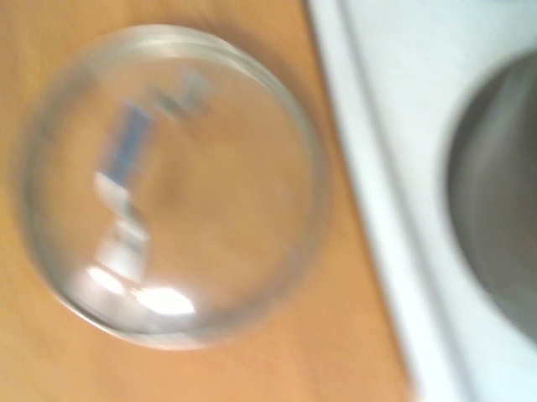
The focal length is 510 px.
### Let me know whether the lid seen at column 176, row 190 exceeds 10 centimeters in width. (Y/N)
Y.

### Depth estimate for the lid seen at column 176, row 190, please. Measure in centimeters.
28.8

